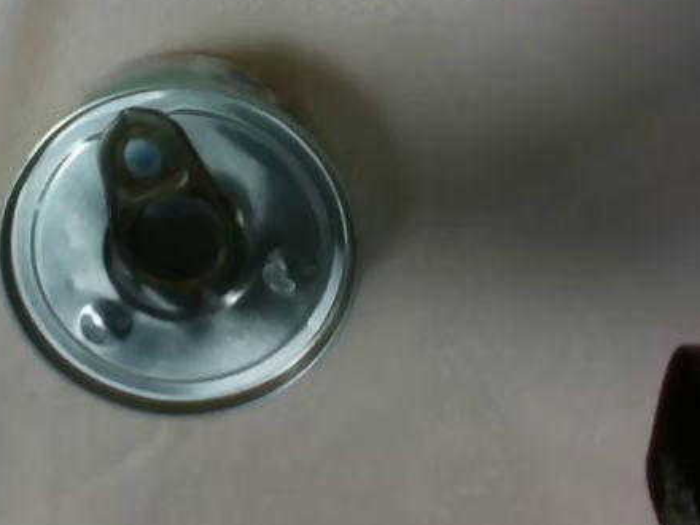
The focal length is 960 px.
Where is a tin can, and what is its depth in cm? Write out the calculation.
Position in the image: (177, 244)
Endpoints: (44, 355), (316, 142)
Apparent size = √((316 - 44)² + (355 - 142)²) = 345 px
Physical size ≈ 6.4 cm
Distance from the camera = focal length × physical size / apparent size = 960 × 6.4 / 345 = 17.8 cm
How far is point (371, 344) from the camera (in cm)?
18.7
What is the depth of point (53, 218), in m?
0.17
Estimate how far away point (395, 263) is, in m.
0.19
